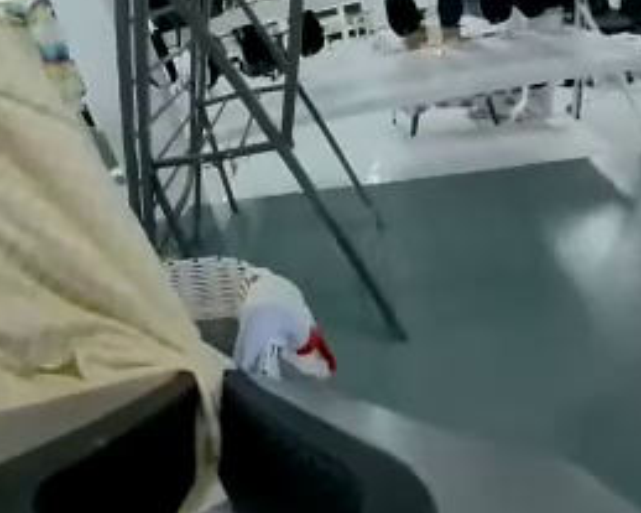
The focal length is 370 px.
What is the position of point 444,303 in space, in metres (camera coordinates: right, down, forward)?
(0.323, 0.125, 1.014)

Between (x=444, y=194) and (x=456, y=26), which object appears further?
(x=456, y=26)

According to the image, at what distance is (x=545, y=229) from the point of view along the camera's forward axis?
45.37 inches

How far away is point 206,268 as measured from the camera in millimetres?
634

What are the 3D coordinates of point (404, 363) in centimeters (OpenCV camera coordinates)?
(19.8, 24.6, 90.2)

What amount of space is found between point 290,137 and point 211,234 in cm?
88.3

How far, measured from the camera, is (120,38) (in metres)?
0.464

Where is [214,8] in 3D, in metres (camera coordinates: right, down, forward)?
(-0.341, -0.873, 1.113)

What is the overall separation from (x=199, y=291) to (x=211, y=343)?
0.449 ft

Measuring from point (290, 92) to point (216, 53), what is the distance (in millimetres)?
132

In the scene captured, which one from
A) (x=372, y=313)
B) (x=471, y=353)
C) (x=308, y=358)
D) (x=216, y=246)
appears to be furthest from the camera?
(x=216, y=246)

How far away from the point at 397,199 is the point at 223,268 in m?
0.914

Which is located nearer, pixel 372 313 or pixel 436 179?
pixel 372 313

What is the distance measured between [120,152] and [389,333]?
116.9cm

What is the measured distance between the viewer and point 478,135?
1.921 metres

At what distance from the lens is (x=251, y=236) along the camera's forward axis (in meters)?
1.354

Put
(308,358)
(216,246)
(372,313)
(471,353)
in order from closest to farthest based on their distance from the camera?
(308,358) → (471,353) → (372,313) → (216,246)

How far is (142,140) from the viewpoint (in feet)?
1.967

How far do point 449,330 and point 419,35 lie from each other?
4.645 feet

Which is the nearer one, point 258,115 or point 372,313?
point 258,115

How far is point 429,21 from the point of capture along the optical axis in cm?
154.5

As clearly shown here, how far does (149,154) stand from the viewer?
0.624 m

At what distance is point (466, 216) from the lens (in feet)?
4.146
